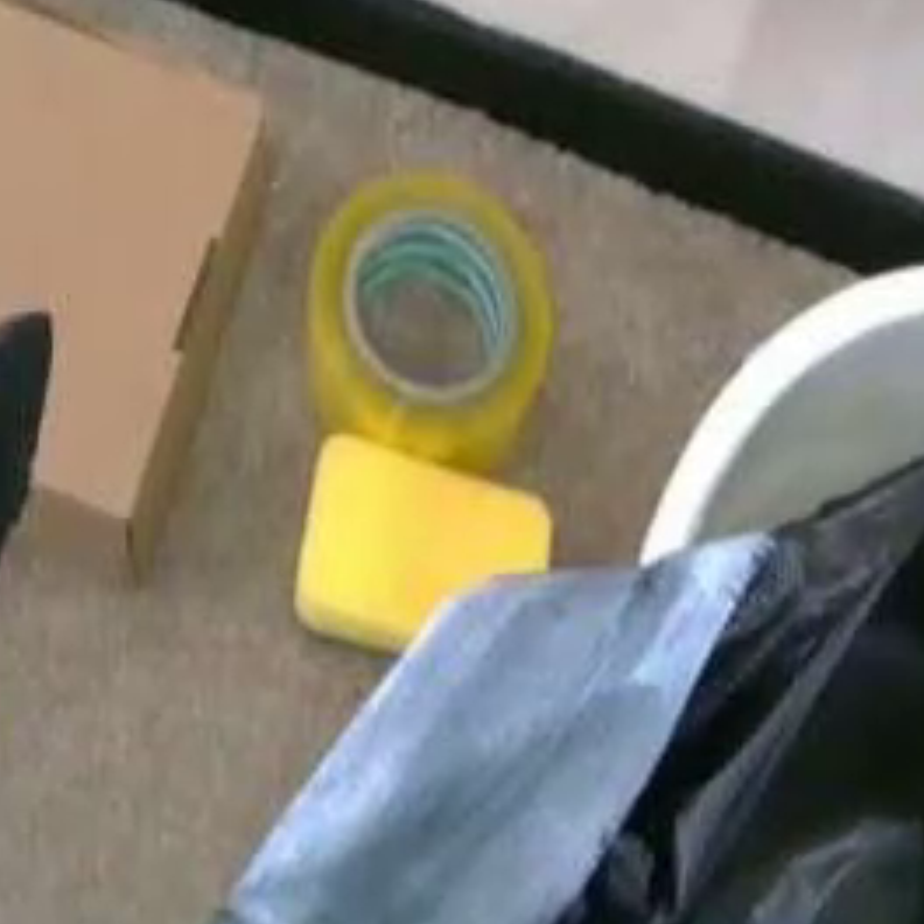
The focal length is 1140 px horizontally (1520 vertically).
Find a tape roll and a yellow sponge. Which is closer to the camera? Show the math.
Tape roll: pixel (432, 229), depth ~ 57.8 cm
Yellow sponge: pixel (400, 533), depth ~ 52.4 cm
Depths: 52.4 < 57.8
Closer to the camera: yellow sponge
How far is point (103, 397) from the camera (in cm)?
49.0
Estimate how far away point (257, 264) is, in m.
0.596
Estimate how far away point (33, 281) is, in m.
0.507
